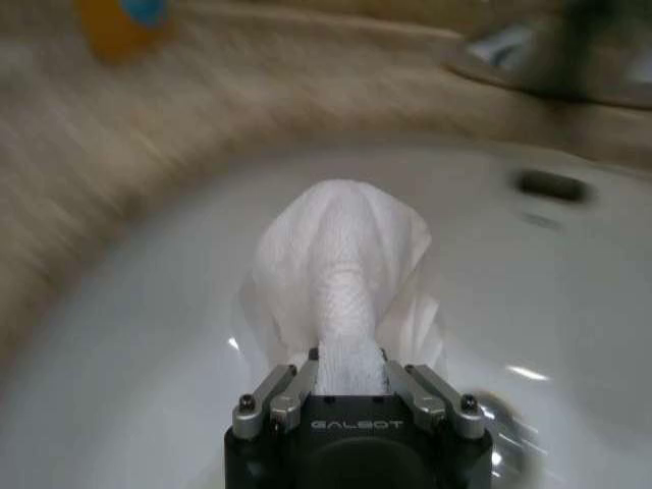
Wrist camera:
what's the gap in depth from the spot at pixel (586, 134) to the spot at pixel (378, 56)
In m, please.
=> Around 0.049 metres
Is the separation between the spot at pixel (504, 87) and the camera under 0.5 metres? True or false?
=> True
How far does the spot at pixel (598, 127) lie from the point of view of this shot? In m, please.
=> Around 0.209 metres
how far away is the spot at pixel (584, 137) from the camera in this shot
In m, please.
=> Around 0.210 metres
